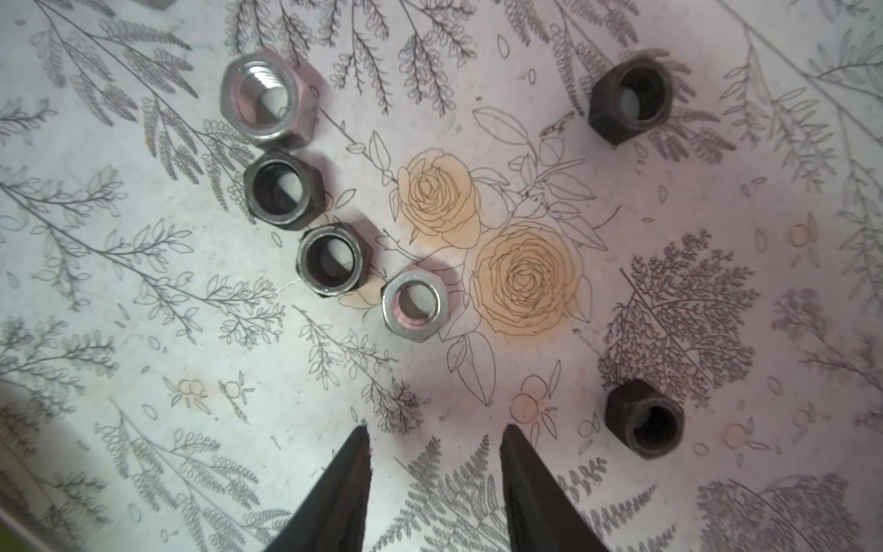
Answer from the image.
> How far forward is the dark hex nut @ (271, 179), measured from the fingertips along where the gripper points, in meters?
0.040
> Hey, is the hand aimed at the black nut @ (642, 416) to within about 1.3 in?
no
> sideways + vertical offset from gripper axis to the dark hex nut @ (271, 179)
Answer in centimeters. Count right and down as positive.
(-5.1, -6.7)
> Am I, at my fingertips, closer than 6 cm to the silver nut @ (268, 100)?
no
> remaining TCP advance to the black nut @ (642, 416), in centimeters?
1.3
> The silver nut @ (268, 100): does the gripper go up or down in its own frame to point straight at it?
up
